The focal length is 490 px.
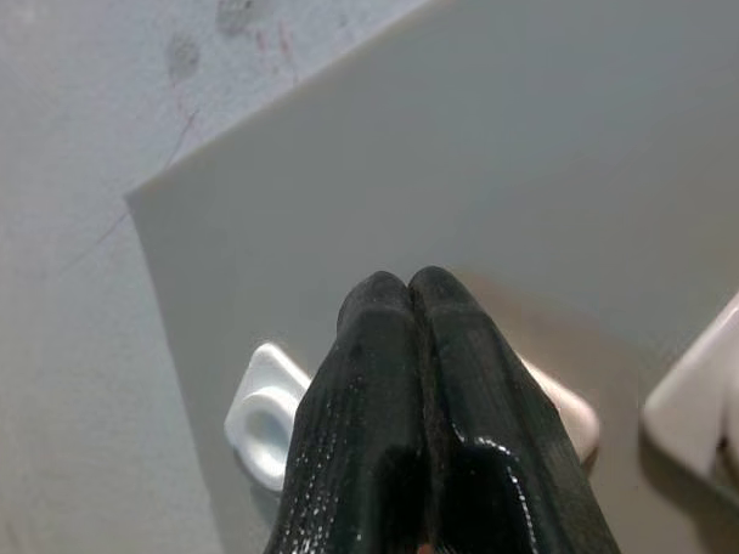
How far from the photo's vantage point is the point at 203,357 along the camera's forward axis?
0.185 metres

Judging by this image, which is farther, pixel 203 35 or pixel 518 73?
pixel 203 35

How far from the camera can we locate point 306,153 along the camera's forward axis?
142mm

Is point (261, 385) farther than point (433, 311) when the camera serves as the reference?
Yes

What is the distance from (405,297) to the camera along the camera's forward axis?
9.7 cm

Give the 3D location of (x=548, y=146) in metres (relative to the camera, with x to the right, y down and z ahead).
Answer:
(0.036, -0.027, 0.100)

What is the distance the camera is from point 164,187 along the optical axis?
0.614 feet

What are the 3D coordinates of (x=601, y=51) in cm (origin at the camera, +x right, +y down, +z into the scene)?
(4.4, -4.3, 9.2)

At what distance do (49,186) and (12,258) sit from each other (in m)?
0.072

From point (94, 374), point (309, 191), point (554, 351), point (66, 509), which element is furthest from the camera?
point (66, 509)

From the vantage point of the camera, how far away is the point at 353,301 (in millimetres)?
91

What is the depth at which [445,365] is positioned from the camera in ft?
0.221

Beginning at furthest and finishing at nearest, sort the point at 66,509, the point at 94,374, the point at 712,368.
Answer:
the point at 66,509 → the point at 94,374 → the point at 712,368

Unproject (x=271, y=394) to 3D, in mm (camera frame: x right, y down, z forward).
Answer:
(-30, 36, 150)

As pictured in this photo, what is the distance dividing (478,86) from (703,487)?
90 millimetres

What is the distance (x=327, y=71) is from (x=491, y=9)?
0.153 ft

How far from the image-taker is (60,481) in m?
0.296

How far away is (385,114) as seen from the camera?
12.4cm

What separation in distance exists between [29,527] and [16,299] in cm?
16.5

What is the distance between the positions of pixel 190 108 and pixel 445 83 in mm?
95

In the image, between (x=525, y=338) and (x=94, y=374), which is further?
(x=94, y=374)

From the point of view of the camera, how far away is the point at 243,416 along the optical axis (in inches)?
6.23
